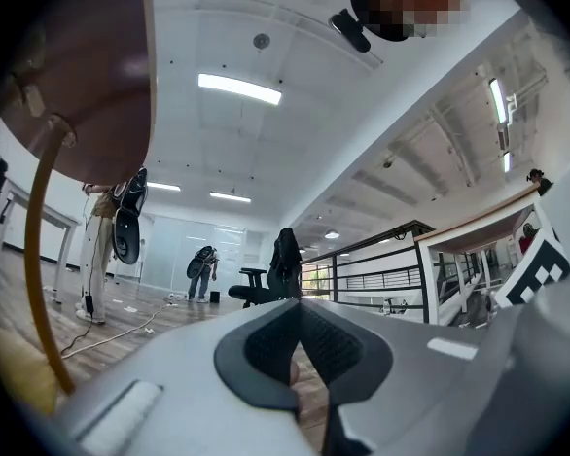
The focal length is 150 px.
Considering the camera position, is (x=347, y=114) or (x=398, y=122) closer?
(x=398, y=122)

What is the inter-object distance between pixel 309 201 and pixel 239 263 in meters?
8.597

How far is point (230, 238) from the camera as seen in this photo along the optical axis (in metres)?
13.418

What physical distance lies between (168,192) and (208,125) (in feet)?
27.974

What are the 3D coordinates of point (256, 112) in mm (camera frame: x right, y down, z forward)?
(-1783, -6626, 7200)

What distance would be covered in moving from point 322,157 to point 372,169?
197.71 inches

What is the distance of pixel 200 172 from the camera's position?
1169.5 centimetres

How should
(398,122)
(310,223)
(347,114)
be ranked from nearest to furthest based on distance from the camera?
1. (398,122)
2. (347,114)
3. (310,223)

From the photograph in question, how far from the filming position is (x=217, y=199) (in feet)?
45.866

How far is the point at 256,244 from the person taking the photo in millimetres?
15302

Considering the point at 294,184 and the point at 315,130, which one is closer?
the point at 315,130

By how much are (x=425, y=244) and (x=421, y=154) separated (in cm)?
1113.2

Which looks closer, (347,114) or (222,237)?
(347,114)

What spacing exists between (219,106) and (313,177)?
6978 mm

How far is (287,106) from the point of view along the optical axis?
6.761 m

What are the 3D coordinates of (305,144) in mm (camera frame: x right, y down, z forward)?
(1315, -5677, 9093)

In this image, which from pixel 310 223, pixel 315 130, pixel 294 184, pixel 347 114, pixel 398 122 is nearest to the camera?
pixel 398 122

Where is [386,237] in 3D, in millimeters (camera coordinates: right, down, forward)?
(2868, 269, 3576)

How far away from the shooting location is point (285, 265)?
369.4 cm

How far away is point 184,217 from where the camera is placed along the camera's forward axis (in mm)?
12538

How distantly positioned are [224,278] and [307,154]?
12.084m

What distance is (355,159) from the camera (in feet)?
16.501

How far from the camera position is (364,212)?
15.106m
